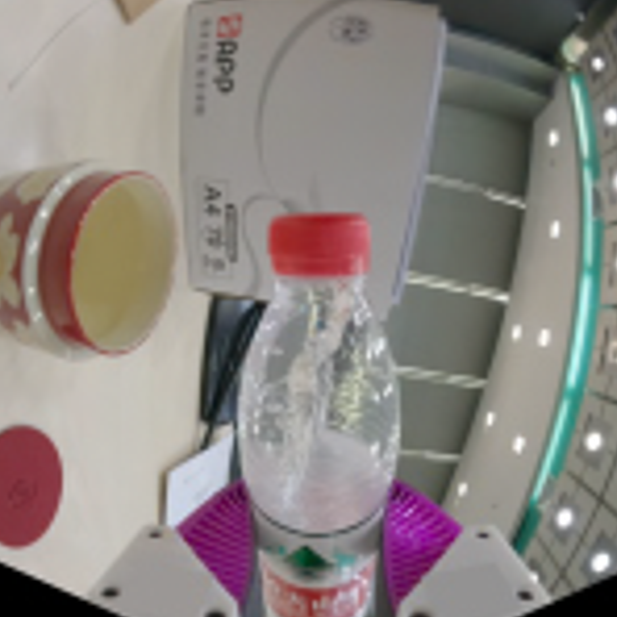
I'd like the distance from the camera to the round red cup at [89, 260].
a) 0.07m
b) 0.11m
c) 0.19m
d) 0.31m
b
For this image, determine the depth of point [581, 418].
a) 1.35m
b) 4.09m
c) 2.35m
c
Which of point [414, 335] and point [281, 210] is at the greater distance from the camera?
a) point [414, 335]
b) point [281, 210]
a
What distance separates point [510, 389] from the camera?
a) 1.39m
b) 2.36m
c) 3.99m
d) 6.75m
c
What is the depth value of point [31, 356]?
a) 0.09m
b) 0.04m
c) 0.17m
c
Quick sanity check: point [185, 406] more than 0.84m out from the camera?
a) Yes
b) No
b
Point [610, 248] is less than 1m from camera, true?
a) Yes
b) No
b
